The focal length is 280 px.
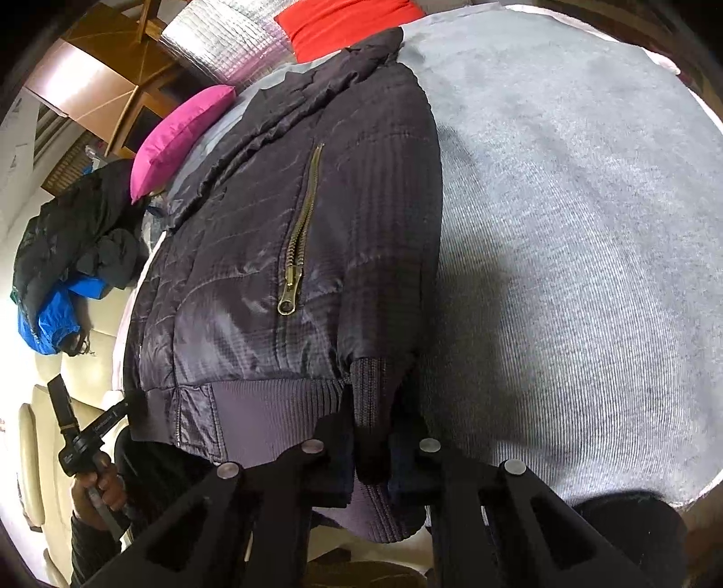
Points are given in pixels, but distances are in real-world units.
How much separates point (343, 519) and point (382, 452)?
47 millimetres

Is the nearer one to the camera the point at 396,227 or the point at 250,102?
the point at 396,227

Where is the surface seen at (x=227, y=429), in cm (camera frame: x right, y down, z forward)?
(-9.2, 7.7, 15.9)

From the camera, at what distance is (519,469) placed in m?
0.07

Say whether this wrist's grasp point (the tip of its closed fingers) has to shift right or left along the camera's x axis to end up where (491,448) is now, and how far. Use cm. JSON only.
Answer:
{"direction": "right", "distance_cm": 5.4}

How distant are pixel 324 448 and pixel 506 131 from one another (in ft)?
0.70

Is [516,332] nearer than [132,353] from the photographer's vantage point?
Yes

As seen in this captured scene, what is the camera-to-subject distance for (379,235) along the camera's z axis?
121 mm

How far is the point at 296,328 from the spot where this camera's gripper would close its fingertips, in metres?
0.05

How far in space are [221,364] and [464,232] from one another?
0.16m

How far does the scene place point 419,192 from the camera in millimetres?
133

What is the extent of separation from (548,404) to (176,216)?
21.13 inches

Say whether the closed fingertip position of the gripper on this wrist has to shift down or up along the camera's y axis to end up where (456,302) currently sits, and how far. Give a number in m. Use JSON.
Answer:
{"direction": "up", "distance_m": 0.043}

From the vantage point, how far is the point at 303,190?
17.0cm

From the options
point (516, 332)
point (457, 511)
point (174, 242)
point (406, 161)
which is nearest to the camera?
point (457, 511)

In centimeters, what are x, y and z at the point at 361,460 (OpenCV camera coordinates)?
(-0.1, 5.3, 9.2)

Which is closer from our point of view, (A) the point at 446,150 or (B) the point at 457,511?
(B) the point at 457,511

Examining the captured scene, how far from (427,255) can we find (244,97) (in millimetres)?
692

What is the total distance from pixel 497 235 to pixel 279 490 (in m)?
0.15

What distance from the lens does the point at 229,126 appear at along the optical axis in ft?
1.58

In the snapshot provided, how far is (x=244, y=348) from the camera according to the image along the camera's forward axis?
5.64 inches

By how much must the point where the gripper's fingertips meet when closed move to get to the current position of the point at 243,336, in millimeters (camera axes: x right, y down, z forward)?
(-68, -24, 15)

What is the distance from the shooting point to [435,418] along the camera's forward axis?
0.12 metres

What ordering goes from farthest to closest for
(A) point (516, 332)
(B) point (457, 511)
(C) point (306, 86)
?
(C) point (306, 86), (A) point (516, 332), (B) point (457, 511)

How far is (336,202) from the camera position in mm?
141

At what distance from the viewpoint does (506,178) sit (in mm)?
138

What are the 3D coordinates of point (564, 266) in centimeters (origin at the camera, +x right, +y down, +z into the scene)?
(9.7, -2.4, 10.8)
